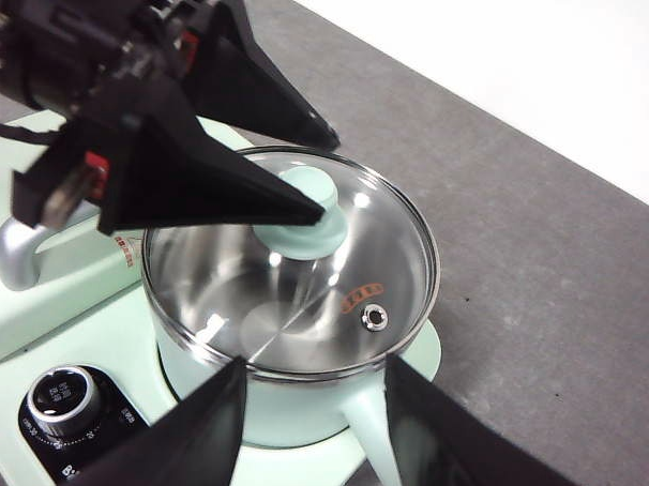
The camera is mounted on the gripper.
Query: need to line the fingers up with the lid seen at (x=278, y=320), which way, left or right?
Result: left
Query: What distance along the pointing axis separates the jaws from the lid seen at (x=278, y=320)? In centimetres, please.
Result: 17.1
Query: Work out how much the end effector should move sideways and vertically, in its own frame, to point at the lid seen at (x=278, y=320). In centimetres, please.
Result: 2.4 left / 8.0 down
